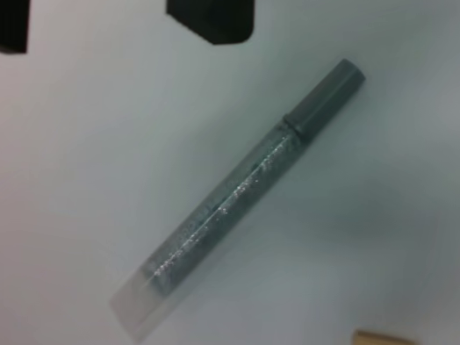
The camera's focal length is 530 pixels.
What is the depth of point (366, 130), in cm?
20.0
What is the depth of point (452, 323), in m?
0.185
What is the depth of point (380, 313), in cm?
19.0
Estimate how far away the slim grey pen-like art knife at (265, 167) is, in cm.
20.2
